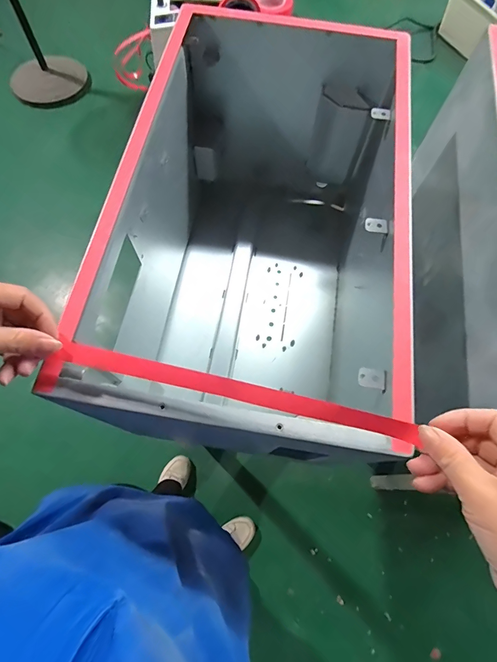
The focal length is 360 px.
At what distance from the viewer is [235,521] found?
3.766 ft

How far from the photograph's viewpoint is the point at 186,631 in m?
0.289

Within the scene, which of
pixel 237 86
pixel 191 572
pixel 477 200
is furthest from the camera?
pixel 237 86

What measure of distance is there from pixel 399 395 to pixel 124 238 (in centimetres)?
31.7

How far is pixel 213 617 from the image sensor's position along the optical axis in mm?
356

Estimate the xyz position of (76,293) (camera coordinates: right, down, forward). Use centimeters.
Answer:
(-15.1, -3.3, 31.7)

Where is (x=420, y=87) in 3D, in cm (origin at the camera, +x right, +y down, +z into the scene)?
(45.4, -64.5, 95.6)

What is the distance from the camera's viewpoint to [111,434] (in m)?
1.411

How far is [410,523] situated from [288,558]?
1.356ft

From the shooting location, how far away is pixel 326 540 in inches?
46.10

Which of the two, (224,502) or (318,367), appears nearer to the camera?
(318,367)

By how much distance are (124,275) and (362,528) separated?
1.177 m

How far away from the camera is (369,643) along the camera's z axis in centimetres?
106.5

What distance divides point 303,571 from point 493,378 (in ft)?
3.550

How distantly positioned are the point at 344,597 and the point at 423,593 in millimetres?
233

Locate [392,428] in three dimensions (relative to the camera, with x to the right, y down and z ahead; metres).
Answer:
(0.102, 0.069, 0.255)

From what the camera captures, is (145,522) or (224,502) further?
(224,502)

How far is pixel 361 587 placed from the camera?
3.693 ft

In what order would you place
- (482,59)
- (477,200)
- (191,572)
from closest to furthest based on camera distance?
(191,572) → (477,200) → (482,59)

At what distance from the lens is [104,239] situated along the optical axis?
0.340 meters

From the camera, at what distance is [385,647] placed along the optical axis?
1.054 m

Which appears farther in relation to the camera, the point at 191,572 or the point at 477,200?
the point at 477,200

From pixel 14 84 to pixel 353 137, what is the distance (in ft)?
6.853
